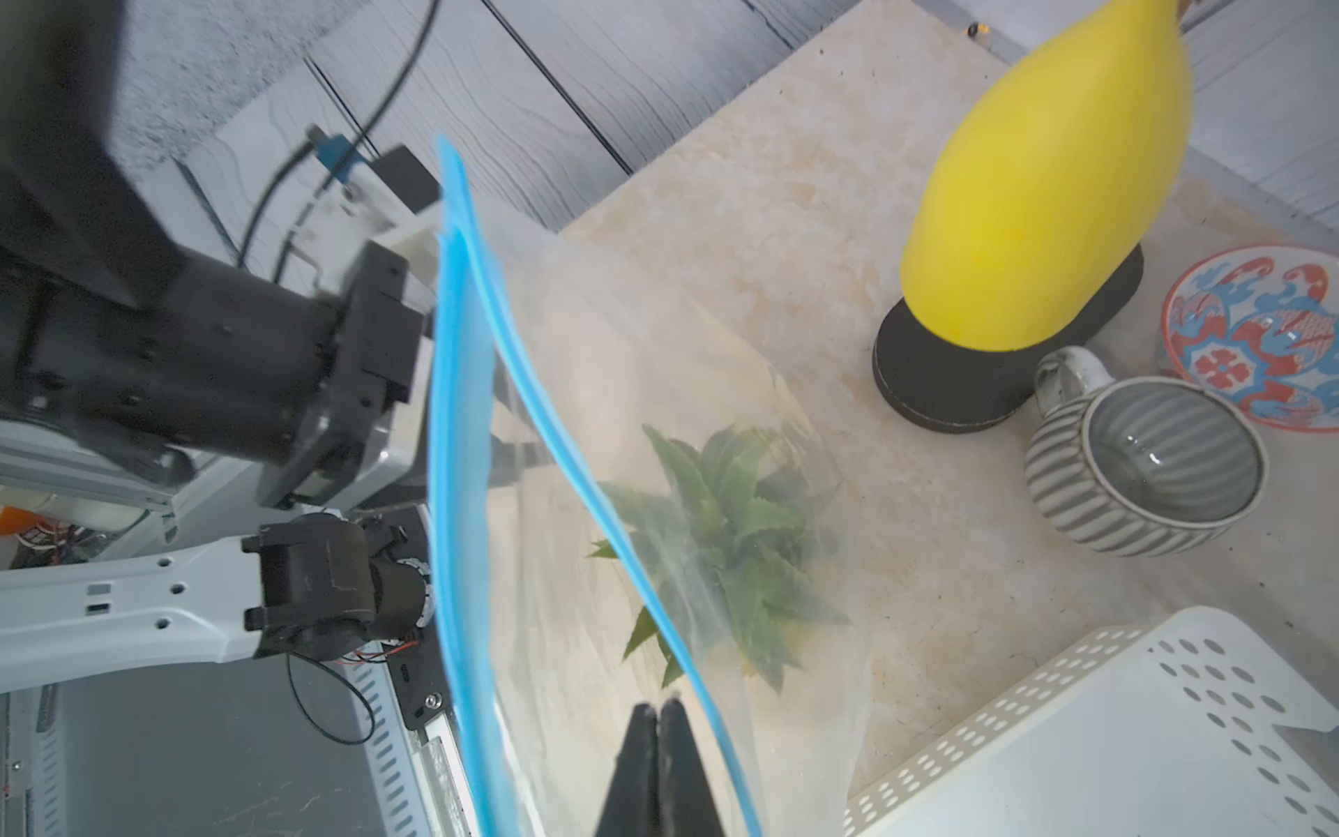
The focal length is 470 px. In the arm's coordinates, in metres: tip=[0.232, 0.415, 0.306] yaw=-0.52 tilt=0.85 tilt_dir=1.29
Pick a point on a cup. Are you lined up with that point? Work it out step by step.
Cup: pixel (1146, 469)
Spot straight below the gripper: (758, 646)
Offset right in the picture ~ 0.237 m
Offset up in the picture ~ 0.099 m
Picture right, in the arm's axes = (cos(yaw), sin(yaw)) = (cos(-0.52), sin(-0.52)) = (0.868, -0.497)
Picture up, in the arm's axes = (-sin(yaw), cos(yaw)) = (0.497, 0.868)
Move = offset right * picture right + offset up * picture up = 0.237 * (0.868, -0.497) + 0.099 * (0.497, 0.868) = (0.255, -0.032) m
Goal = tip + move = (0.232, 0.415) + (0.255, -0.032) = (0.487, 0.383) m
Length of the move = sqrt(0.255**2 + (-0.032)**2) = 0.257 m
Lined up (within 0.02 m)? 0.257 >= 0.02, so no
